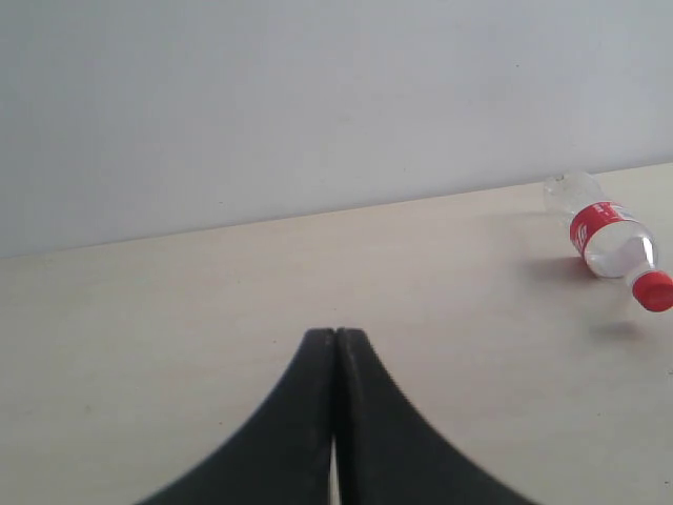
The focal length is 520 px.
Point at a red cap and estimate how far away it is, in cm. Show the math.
Location: (653, 288)
Edge pixels: (652, 271), (652, 310)
Apparent span = 310 - 271 = 39 px
Actual span ~ 3.0 cm
Distance = focal length * actual span / apparent span = 520 * 3.0 / 39 = 40.0 cm
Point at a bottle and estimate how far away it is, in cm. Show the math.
Location: (615, 244)
Edge pixels: (588, 264), (634, 218)
Apparent span = sqrt((634 - 588)**2 + (264 - 218)**2) = 65 px
Actual span ~ 5.9 cm
Distance = focal length * actual span / apparent span = 520 * 5.9 / 65 = 47.2 cm
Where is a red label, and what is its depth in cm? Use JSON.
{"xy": [599, 215], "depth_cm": 50.4}
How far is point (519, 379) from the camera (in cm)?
39.9
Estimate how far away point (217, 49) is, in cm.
59.5
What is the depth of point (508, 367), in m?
0.411
